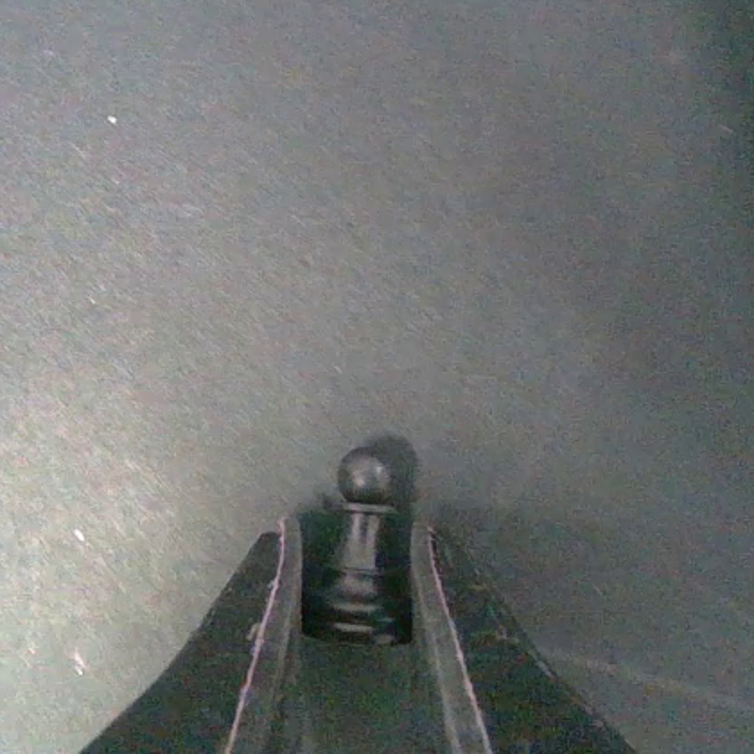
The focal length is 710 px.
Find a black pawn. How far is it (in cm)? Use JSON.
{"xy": [354, 600], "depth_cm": 9.0}
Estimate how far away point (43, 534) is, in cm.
10.1
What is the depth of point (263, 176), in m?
0.104
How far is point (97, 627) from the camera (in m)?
0.099
